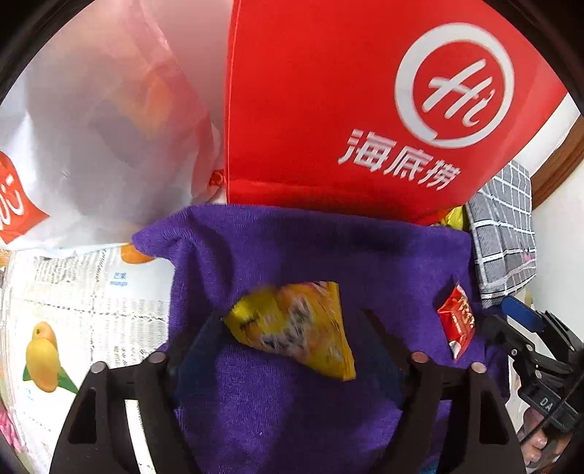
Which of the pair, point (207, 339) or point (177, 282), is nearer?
point (207, 339)

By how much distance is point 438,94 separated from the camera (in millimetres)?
71

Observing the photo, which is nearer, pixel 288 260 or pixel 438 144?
pixel 438 144

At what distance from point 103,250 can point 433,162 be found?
0.257 meters

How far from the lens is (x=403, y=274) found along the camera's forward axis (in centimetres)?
18.6

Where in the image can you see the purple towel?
(292, 255)

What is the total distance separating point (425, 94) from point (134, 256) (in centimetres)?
21.6

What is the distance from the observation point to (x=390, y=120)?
93 mm

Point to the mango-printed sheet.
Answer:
[73, 328]

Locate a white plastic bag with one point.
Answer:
[102, 128]

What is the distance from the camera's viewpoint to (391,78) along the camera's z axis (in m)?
0.069

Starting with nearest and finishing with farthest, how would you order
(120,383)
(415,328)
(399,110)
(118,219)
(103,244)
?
(120,383) < (399,110) < (118,219) < (103,244) < (415,328)

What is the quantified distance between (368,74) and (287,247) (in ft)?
0.405

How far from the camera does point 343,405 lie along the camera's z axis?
0.132m

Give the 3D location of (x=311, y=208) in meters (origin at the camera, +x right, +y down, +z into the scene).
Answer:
(0.017, -0.034, 0.165)

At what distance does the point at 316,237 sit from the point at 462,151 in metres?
0.126

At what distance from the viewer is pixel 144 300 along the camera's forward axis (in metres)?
0.136

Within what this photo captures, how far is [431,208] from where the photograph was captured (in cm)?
17.0

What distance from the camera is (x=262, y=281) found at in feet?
0.516

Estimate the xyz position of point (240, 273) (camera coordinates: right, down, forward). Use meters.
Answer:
(-0.033, 0.014, 0.154)
